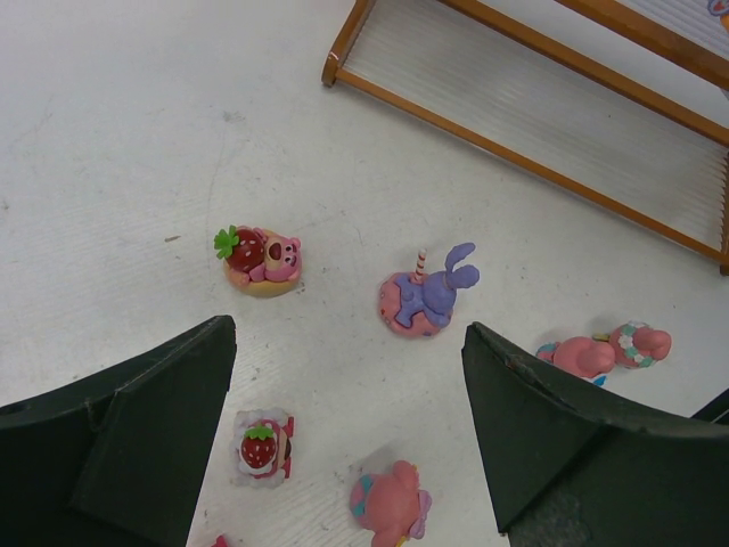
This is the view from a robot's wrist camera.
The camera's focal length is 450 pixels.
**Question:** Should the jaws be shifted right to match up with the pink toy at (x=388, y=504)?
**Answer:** yep

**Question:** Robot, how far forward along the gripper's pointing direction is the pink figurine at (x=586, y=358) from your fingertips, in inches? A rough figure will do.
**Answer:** 4 inches.

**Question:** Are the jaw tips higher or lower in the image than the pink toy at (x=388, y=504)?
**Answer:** The jaw tips are higher in the image.

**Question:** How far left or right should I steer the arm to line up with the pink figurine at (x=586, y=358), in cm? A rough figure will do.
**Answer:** Just about 18 centimeters to the right.

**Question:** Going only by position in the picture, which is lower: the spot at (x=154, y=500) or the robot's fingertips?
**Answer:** The spot at (x=154, y=500) is lower in the picture.

